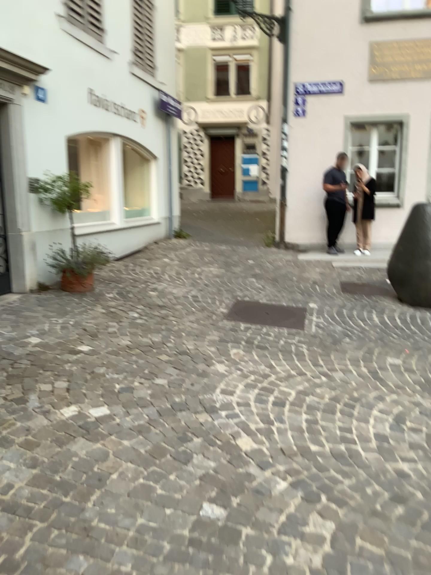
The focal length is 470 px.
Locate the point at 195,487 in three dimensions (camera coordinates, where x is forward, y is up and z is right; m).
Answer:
(2.20, -0.94, -0.10)

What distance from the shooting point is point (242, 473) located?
2338mm

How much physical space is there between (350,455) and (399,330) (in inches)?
103

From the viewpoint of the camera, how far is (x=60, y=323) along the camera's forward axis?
4340mm

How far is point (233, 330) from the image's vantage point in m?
4.56

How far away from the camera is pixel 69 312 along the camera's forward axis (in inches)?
186

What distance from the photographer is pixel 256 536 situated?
194 centimetres

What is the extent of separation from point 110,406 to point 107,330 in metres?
1.49

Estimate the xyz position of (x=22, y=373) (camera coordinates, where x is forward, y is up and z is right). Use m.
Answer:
(3.21, -0.59, -1.31)

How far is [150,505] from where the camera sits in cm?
206

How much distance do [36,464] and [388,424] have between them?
82.7 inches

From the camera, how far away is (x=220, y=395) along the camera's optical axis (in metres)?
3.16

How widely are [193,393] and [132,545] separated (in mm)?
1362

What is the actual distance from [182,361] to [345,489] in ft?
5.53

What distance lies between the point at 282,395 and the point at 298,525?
126 centimetres

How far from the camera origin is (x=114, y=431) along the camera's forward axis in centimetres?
259

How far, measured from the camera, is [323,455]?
8.48 feet

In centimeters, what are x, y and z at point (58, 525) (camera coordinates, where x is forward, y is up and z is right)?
(190, -96, -63)
